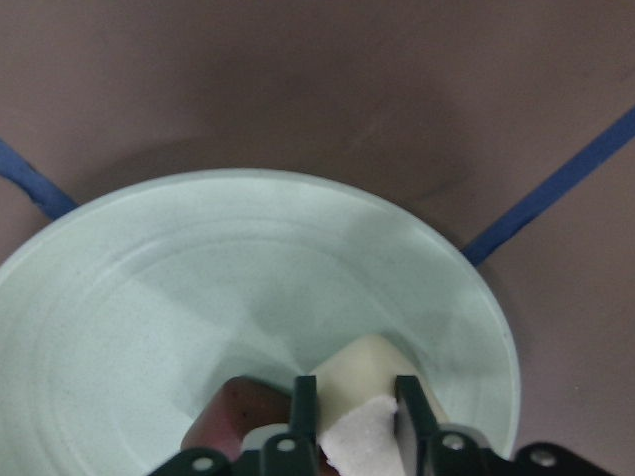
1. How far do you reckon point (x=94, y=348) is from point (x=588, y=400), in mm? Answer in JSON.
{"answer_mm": 211}
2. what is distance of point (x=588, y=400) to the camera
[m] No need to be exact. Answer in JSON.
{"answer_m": 0.21}
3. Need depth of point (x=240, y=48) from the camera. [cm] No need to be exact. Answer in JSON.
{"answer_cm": 14}
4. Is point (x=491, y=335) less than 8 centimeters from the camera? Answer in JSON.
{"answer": false}
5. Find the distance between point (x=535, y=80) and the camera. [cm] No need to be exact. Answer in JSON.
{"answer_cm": 16}
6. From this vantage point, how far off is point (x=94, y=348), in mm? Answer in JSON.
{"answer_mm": 172}
